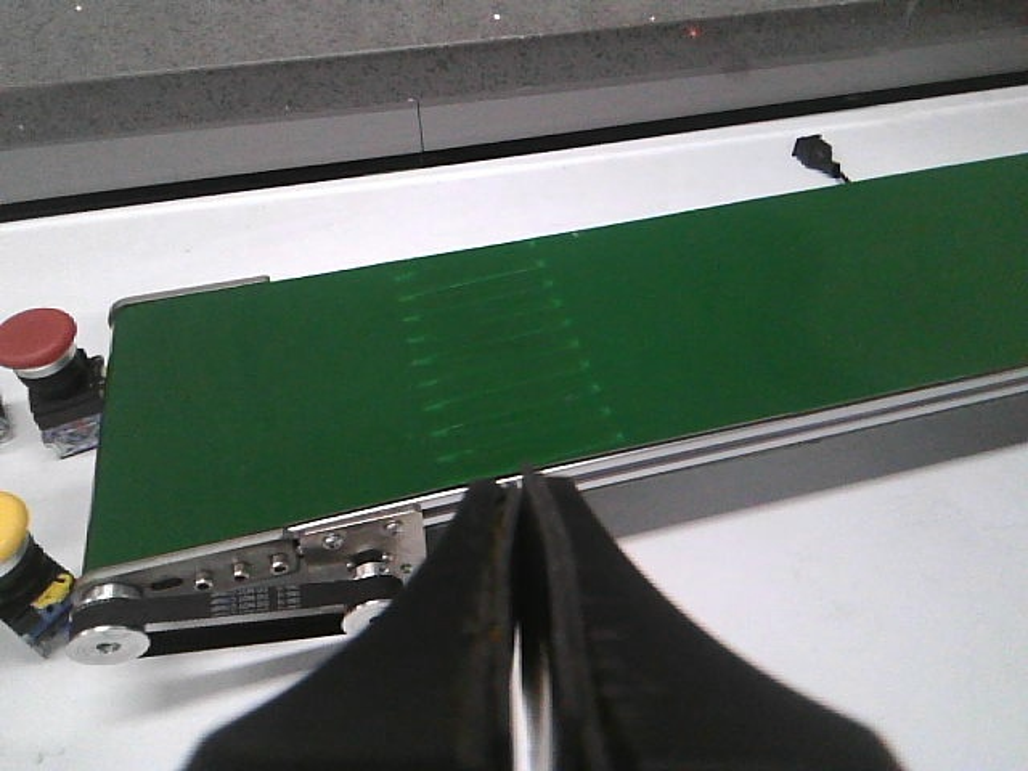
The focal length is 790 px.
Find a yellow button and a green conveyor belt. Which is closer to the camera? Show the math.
Yellow button: at (12, 506), depth ≈ 31.4 cm
Green conveyor belt: at (269, 405), depth ≈ 35.5 cm
Compare the depths: 31.4 < 35.5
Closer: yellow button
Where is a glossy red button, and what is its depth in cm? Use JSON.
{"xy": [37, 336], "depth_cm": 37.7}
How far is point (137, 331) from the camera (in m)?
0.39
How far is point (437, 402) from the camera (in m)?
0.36
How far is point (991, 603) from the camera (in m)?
0.36
